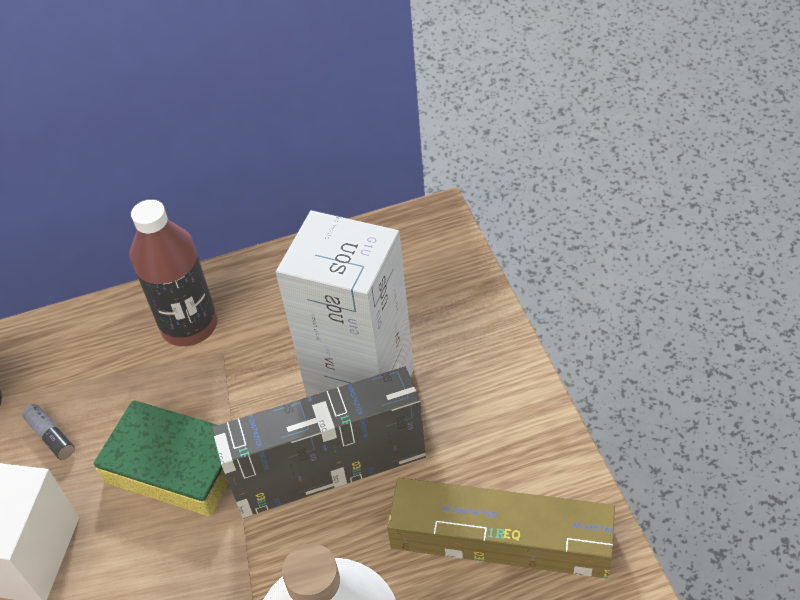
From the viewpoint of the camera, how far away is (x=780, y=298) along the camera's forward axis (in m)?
2.022

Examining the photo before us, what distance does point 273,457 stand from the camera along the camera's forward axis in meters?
0.888

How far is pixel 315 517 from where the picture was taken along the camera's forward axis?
942 millimetres

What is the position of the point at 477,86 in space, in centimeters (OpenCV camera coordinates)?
(18.2, -50.0, 247.9)

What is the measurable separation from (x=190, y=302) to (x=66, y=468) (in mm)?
193

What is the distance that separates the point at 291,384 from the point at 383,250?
0.228 metres

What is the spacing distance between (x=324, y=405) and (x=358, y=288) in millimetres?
118

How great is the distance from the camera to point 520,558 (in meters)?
0.886

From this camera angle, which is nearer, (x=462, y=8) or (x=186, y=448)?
(x=186, y=448)

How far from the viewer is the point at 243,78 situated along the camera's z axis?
1.199m

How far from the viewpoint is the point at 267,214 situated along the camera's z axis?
1366mm

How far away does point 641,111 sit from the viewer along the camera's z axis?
238.4 centimetres

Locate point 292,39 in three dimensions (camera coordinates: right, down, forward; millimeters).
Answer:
(-120, -291, 1182)

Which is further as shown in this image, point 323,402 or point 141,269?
point 141,269

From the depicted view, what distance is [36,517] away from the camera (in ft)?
2.876

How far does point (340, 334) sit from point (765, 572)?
3.551 ft

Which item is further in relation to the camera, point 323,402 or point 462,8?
point 462,8
